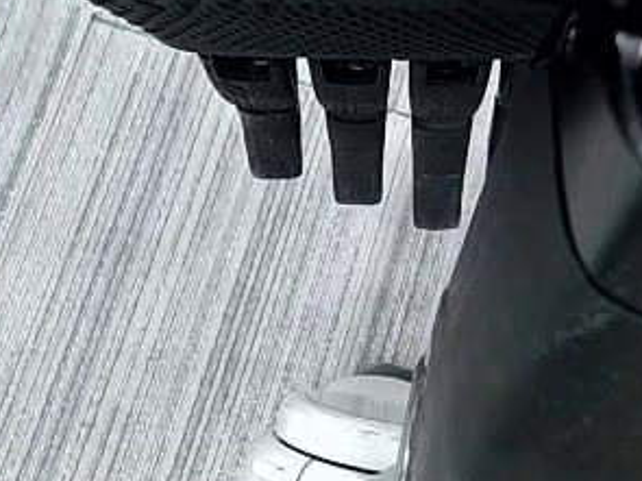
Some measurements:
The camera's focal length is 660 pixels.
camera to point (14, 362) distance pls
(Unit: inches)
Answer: ~24.4 inches
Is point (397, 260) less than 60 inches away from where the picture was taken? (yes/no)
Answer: Yes
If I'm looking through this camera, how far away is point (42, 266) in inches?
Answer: ~24.6 inches
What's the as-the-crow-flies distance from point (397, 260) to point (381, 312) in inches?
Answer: ~1.9 inches
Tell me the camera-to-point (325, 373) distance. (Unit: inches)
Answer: ~23.5 inches
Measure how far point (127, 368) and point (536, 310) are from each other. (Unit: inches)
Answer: ~23.0 inches
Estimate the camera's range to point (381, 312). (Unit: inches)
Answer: ~23.6 inches
